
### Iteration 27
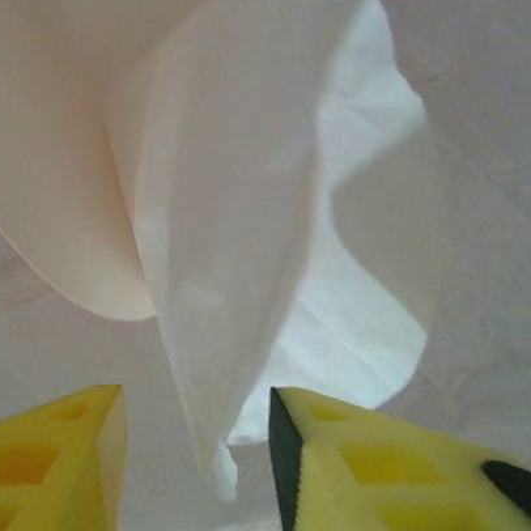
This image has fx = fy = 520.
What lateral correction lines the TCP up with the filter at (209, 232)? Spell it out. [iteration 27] Four millimetres to the right.

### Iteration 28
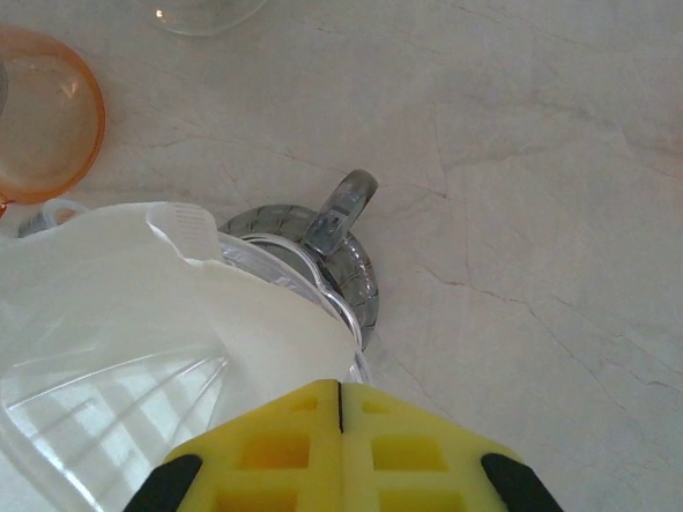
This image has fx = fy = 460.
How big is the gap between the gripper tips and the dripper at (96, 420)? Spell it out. Eighty-four millimetres.

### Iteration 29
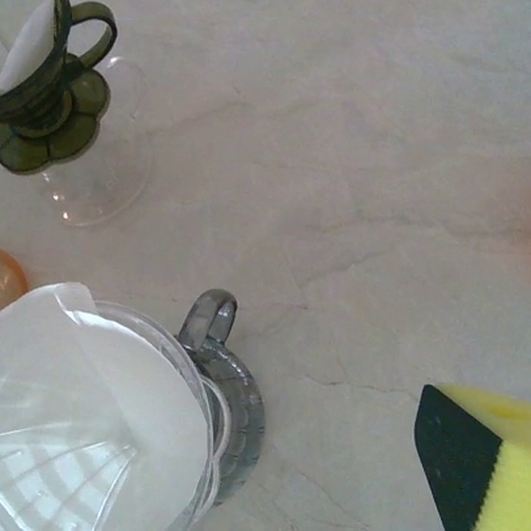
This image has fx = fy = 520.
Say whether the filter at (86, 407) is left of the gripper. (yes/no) Yes.
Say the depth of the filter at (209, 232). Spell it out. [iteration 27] One hundred sixty millimetres.
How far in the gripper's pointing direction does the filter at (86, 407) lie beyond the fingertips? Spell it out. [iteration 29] One hundred six millimetres.
